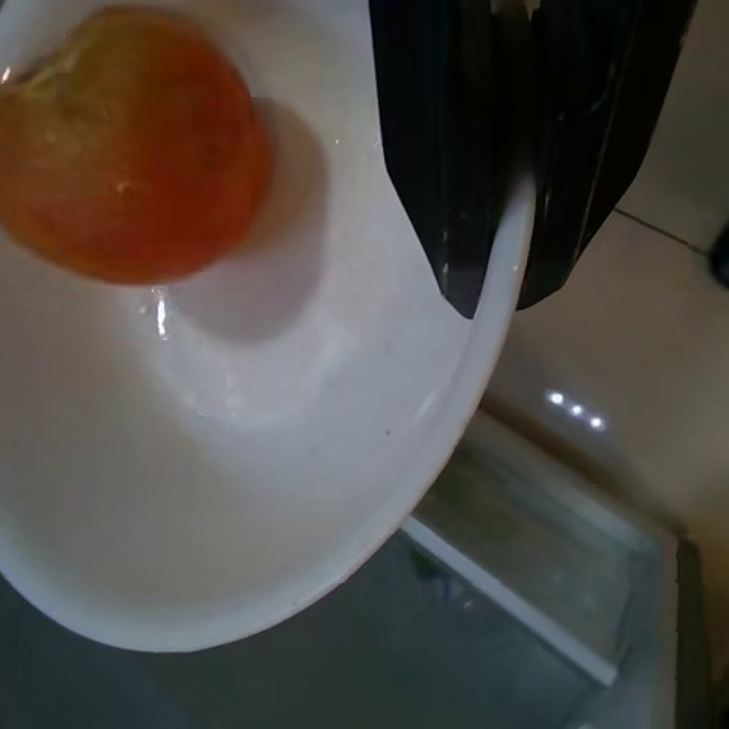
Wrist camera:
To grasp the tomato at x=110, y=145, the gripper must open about 2 inches.
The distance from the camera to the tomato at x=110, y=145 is 4 inches.
